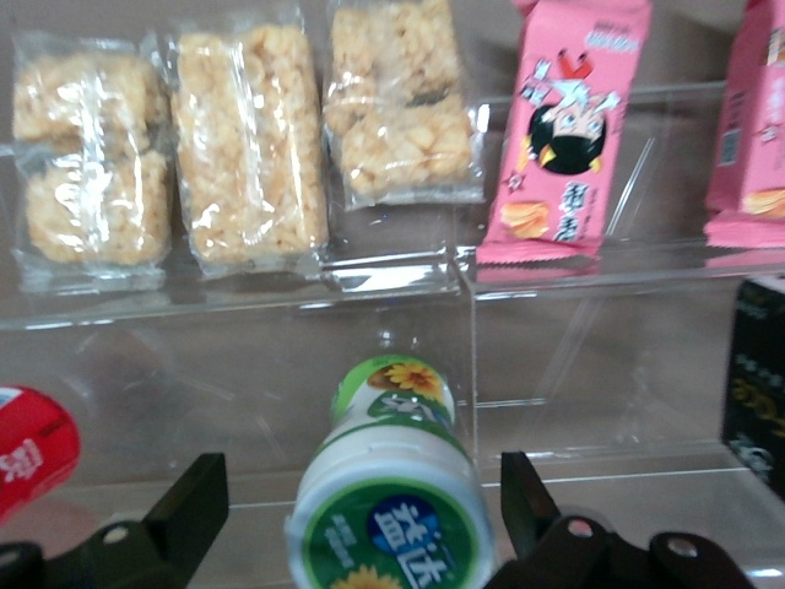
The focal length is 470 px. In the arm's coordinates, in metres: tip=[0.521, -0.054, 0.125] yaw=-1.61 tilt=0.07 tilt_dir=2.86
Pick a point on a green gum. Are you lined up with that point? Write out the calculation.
Green gum: pixel (389, 491)
Where the gripper would land: (368, 457)
Gap right in the picture ~ 0.009 m
Gap up in the picture ~ 0.011 m, after correcting for the viewing angle (in raw pixels, the point is below the landing spot)
Picture right, in the arm's axes = (cos(yaw), sin(yaw)) = (cos(-1.61), sin(-1.61)) = (-0.039, -0.999)
Picture up, in the arm's axes = (-sin(yaw), cos(yaw)) = (0.999, -0.039)
Move = gap right * picture right + gap up * picture up = 0.009 * (-0.039, -0.999) + 0.011 * (0.999, -0.039) = (0.011, -0.009) m
Target = tip + move = (0.521, -0.054) + (0.011, -0.009) = (0.532, -0.063) m
Distance to move = sqrt(0.011**2 + (-0.009)**2) = 0.014 m
Lined up (within 0.02 m)? 0.014 < 0.02, so yes
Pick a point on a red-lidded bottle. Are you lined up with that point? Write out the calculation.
Red-lidded bottle: pixel (28, 452)
Where the gripper would land: (368, 457)
Gap right in the picture ~ -0.132 m
Gap up in the picture ~ -0.009 m
Picture right, in the arm's axes = (cos(yaw), sin(yaw)) = (cos(-1.61), sin(-1.61)) = (-0.039, -0.999)
Picture up, in the arm's axes = (-sin(yaw), cos(yaw)) = (0.999, -0.039)
Move = gap right * picture right + gap up * picture up = -0.132 * (-0.039, -0.999) + (-0.009) * (0.999, -0.039) = (-0.004, 0.132) m
Target = tip + move = (0.521, -0.054) + (-0.004, 0.132) = (0.517, 0.078) m
Distance to move = sqrt((-0.004)**2 + 0.132**2) = 0.132 m
Lined up (within 0.02 m)? 0.132 >= 0.02, so no
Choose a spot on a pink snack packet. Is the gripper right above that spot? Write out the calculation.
Pink snack packet: pixel (559, 124)
Where the gripper would land: (368, 457)
Gap right in the picture ~ 0.079 m
Gap up in the picture ~ 0.113 m
Picture right, in the arm's axes = (cos(yaw), sin(yaw)) = (cos(-1.61), sin(-1.61)) = (-0.039, -0.999)
Picture up, in the arm's axes = (-sin(yaw), cos(yaw)) = (0.999, -0.039)
Move = gap right * picture right + gap up * picture up = 0.079 * (-0.039, -0.999) + 0.113 * (0.999, -0.039) = (0.110, -0.083) m
Target = tip + move = (0.521, -0.054) + (0.110, -0.083) = (0.631, -0.137) m
Distance to move = sqrt(0.110**2 + (-0.083)**2) = 0.138 m
Lined up (within 0.02 m)? 0.138 >= 0.02, so no
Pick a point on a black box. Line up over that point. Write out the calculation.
Black box: pixel (761, 368)
Where the gripper would land: (368, 457)
Gap right in the picture ~ 0.141 m
Gap up in the picture ~ 0.021 m
Picture right, in the arm's axes = (cos(yaw), sin(yaw)) = (cos(-1.61), sin(-1.61)) = (-0.039, -0.999)
Picture up, in the arm's axes = (-sin(yaw), cos(yaw)) = (0.999, -0.039)
Move = gap right * picture right + gap up * picture up = 0.141 * (-0.039, -0.999) + 0.021 * (0.999, -0.039) = (0.015, -0.142) m
Target = tip + move = (0.521, -0.054) + (0.015, -0.142) = (0.536, -0.196) m
Distance to move = sqrt(0.015**2 + (-0.142)**2) = 0.143 m
Already lined up (within 0.02 m)? 0.143 >= 0.02, so no
